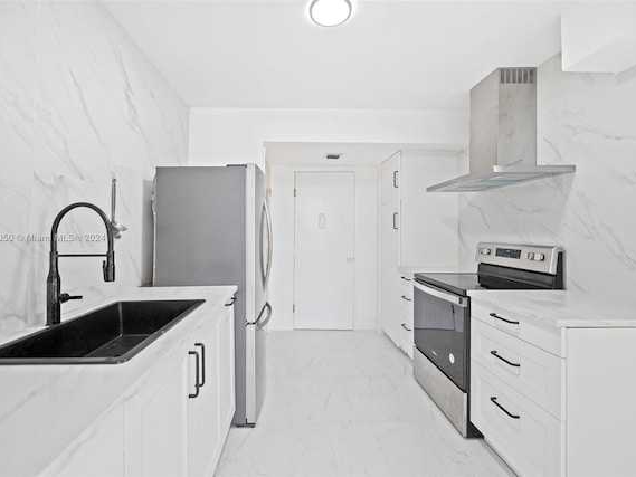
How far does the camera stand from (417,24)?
2072 millimetres

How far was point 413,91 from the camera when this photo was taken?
9.84 feet

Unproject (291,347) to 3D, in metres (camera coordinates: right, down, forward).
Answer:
(-0.29, 1.18, 4.03)

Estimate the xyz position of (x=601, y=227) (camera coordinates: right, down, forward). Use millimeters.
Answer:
(1516, -60, 1989)

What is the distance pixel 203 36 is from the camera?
7.22ft

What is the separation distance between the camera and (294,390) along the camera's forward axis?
9.59 ft

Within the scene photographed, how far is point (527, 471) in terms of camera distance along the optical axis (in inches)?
65.1

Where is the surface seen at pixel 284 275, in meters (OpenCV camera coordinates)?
(-0.43, 0.47, 4.79)

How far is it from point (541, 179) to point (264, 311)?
207 cm

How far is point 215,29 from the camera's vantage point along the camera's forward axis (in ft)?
6.99

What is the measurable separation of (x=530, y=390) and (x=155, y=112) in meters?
2.76

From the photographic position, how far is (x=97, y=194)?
1863mm

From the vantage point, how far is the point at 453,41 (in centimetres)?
226

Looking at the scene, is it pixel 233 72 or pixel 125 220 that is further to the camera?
pixel 233 72

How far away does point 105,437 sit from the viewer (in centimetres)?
74

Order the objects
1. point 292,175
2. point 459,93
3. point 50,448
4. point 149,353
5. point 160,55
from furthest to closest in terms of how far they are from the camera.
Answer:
point 292,175 → point 459,93 → point 160,55 → point 149,353 → point 50,448

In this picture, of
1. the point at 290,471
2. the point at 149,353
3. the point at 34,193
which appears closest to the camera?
the point at 149,353

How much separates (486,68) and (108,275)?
2.66 meters

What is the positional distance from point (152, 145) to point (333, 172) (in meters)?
2.61

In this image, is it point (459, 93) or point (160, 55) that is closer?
point (160, 55)

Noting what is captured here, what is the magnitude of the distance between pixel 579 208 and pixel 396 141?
1704mm

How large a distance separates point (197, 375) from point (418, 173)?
3.07m

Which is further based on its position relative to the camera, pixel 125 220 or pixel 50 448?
pixel 125 220
